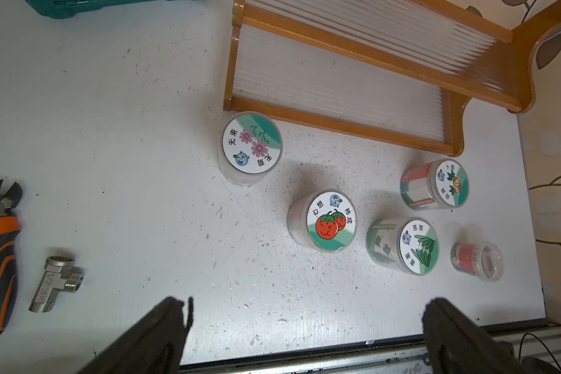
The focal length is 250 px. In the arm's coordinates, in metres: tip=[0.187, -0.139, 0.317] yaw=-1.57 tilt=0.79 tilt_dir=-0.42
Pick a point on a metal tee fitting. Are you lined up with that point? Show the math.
Metal tee fitting: pixel (60, 278)
Spot straight below the gripper: (227, 253)
Error right in the picture ≈ -0.184 m
Error up in the picture ≈ -0.019 m
Picture right, in the arm's axes = (cos(yaw), sin(yaw)) = (cos(-1.57), sin(-1.57)) = (0.001, -1.000)
Picture up, in the arm's axes = (-sin(yaw), cos(yaw)) = (1.000, 0.001)
Move = error right × picture right + error up × picture up = -0.184 × (0.001, -1.000) + (-0.019) × (1.000, 0.001) = (-0.019, 0.184) m
New position = tip + move = (0.187, -0.139) + (-0.019, 0.184) = (0.168, 0.045) m
Length of the move = √((-0.019)² + 0.184²) = 0.185 m
Lined up (within 0.02 m)? 0.185 ≥ 0.02, so no
